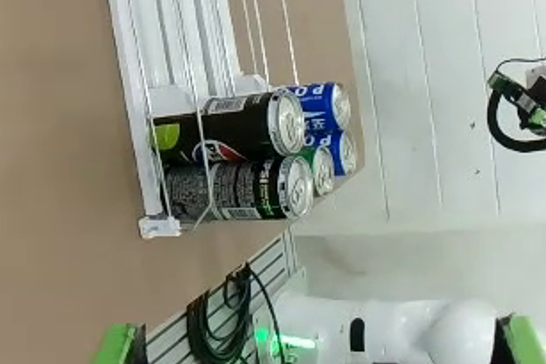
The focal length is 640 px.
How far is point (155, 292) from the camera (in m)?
0.61
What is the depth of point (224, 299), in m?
0.99
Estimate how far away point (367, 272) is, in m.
2.21
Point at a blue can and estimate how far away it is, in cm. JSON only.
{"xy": [326, 105], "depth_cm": 67.0}
